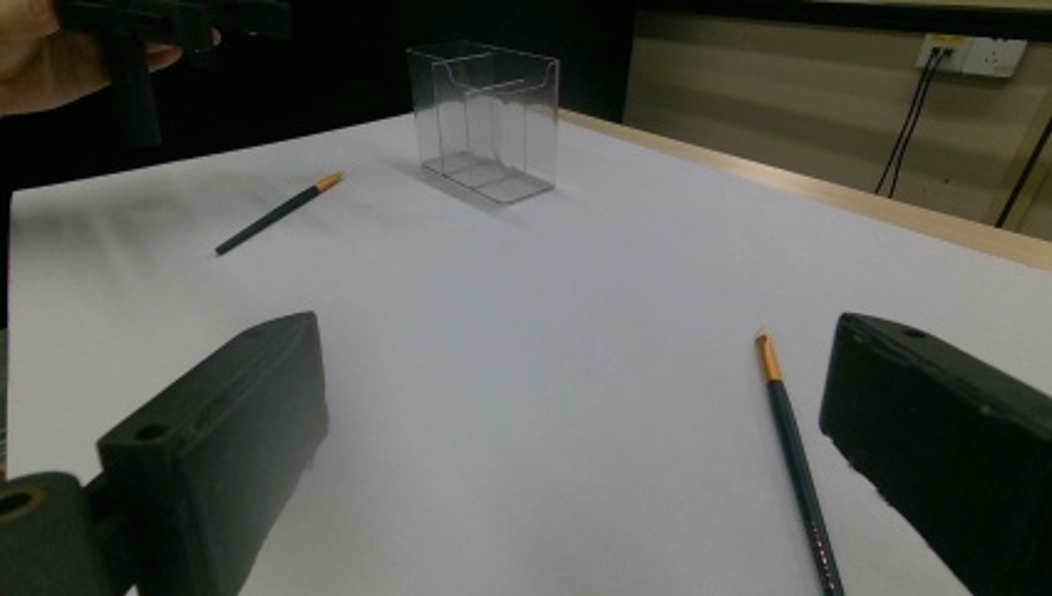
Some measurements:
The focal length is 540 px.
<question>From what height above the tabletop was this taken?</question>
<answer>roughly 6.8 inches</answer>
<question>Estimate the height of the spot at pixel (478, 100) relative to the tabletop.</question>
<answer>roughly 3.1 inches</answer>
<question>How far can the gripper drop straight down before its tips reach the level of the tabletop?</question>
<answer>roughly 4.2 inches</answer>
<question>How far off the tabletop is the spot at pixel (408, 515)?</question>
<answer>roughly 0.0 inches</answer>
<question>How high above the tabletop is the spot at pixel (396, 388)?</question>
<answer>roughly 0.0 inches</answer>
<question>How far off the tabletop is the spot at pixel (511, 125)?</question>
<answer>roughly 2.4 inches</answer>
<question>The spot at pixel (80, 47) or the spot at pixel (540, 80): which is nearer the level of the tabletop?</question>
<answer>the spot at pixel (540, 80)</answer>
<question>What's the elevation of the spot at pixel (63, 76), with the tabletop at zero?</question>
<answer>roughly 4.2 inches</answer>
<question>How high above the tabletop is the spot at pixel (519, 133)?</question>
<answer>roughly 2.1 inches</answer>
